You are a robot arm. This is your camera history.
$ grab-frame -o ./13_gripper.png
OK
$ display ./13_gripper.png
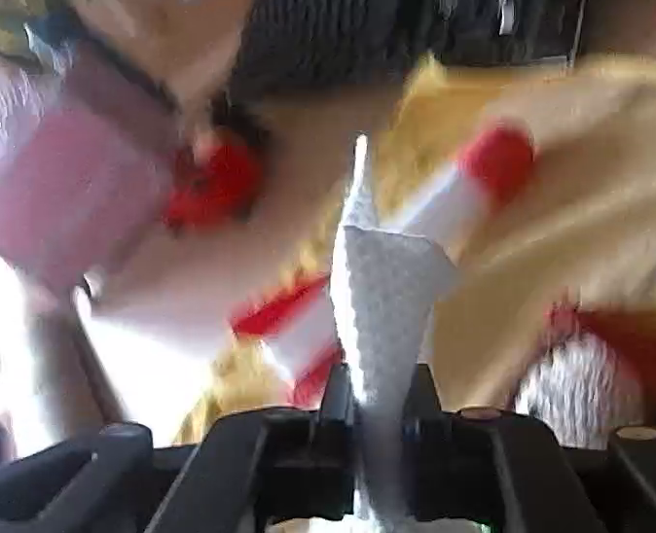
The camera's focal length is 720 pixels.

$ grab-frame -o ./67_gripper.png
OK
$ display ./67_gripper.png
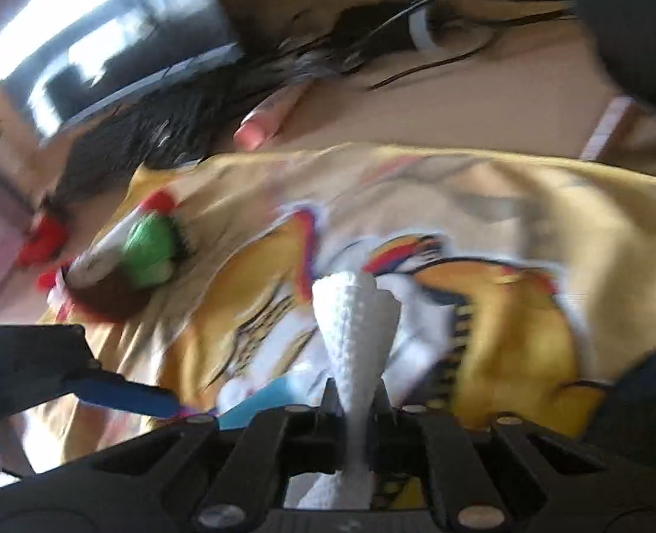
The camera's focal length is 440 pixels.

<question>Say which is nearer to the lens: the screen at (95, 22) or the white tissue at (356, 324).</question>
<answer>the white tissue</answer>
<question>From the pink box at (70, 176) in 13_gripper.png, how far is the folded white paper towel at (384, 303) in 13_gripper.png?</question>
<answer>Close to 58.7 centimeters.</answer>
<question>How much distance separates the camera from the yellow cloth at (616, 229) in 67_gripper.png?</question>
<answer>Somewhere near 18.6 centimeters.</answer>
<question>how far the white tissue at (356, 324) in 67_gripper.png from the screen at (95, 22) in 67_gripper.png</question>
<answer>They're about 51.1 centimeters apart.</answer>
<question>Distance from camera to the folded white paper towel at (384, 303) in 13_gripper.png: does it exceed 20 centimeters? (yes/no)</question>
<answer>no</answer>
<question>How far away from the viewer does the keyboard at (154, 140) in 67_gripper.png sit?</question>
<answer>Roughly 49.3 centimeters from the viewpoint.</answer>
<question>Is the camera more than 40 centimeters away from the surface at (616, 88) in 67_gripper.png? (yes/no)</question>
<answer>no</answer>
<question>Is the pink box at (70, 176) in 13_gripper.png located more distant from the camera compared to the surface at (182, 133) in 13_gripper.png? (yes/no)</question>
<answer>no</answer>
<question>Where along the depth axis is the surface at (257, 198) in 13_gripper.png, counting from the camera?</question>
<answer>I'd say 55.7 centimeters.</answer>
